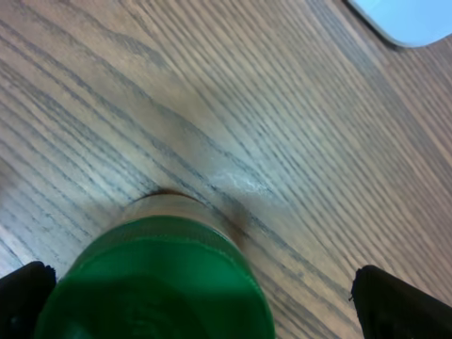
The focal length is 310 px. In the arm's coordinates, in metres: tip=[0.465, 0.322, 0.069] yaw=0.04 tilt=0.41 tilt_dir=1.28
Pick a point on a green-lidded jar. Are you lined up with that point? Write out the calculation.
Green-lidded jar: pixel (158, 282)
Going straight down, the gripper lands at: (209, 280)
Offset right in the image ≈ -0.015 m
Offset up in the image ≈ 0.009 m
Image right, in the arm's axes = (cos(yaw), sin(yaw)) = (cos(0.04), sin(0.04)) = (0.999, 0.040)
Image up, in the arm's axes = (-sin(yaw), cos(yaw)) = (-0.040, 0.999)
Move = offset right × image right + offset up × image up = -0.015 × (0.999, 0.040) + 0.009 × (-0.040, 0.999) = (-0.015, 0.008) m
New position = tip + move = (0.465, 0.322) + (-0.015, 0.008) = (0.450, 0.330) m
Distance to move = √((-0.015)² + 0.008²) = 0.017 m
Lined up (within 0.02 m)? 0.017 < 0.02, so yes
